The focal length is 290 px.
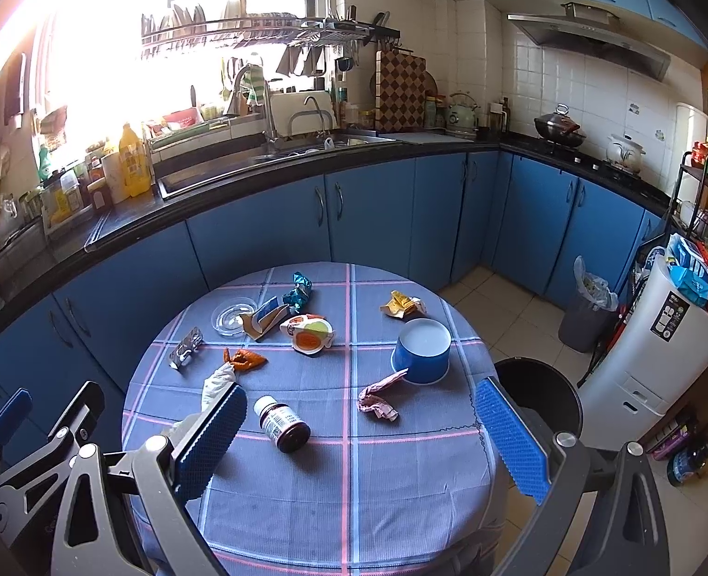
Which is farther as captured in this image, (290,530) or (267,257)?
(267,257)

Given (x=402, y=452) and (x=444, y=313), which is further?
(x=444, y=313)

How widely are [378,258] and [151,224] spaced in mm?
743

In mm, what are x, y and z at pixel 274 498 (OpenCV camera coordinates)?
(-89, 228, 241)

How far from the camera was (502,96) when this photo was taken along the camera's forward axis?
1436 mm

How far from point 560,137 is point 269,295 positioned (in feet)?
5.241

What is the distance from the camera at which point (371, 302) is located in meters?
0.503

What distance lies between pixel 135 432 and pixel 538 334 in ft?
5.069

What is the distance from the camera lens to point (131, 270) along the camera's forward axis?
1.586 ft

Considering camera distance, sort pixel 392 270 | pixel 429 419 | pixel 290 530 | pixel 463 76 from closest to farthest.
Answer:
pixel 290 530 < pixel 429 419 < pixel 392 270 < pixel 463 76

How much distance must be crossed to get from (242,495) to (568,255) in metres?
1.597

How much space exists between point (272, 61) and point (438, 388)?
1.256 metres

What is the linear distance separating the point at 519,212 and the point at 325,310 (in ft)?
4.352

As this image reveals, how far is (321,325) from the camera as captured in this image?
0.410 meters

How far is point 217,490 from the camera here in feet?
0.791

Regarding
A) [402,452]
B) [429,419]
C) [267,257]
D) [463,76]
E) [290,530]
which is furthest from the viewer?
[463,76]

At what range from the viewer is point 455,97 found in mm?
1391

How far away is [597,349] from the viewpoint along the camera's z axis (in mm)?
926

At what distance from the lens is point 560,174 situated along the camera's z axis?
1033 mm

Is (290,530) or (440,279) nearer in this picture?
(290,530)

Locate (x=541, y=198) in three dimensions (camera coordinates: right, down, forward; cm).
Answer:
(94.9, -46.8, 117.5)

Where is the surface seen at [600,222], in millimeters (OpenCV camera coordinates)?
(1170, -333, 957)

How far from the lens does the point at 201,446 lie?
7.0cm
